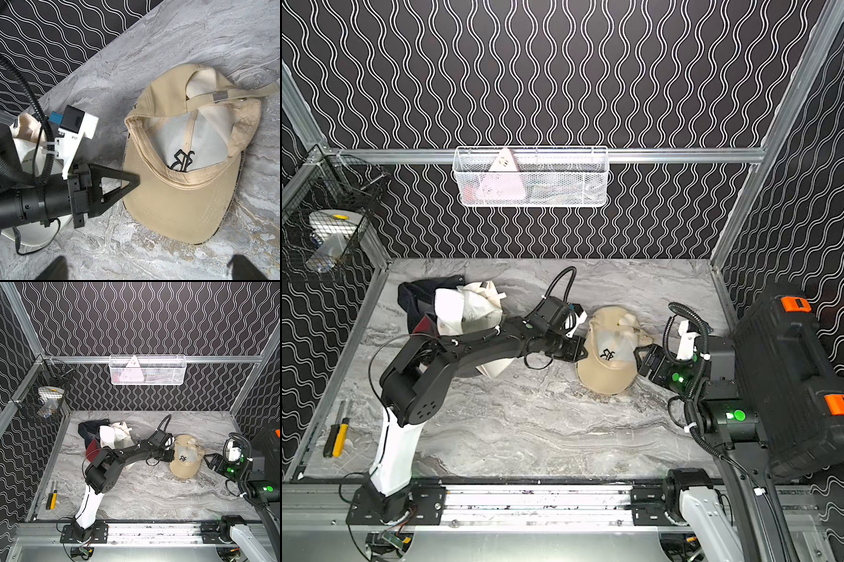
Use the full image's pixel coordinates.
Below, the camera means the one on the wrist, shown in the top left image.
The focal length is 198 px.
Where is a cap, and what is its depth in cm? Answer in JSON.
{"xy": [184, 201], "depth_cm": 31.4}
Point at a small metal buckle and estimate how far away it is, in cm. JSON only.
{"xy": [220, 96], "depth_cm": 29.4}
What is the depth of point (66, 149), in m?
0.259
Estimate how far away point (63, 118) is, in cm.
26.1
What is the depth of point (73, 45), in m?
0.606
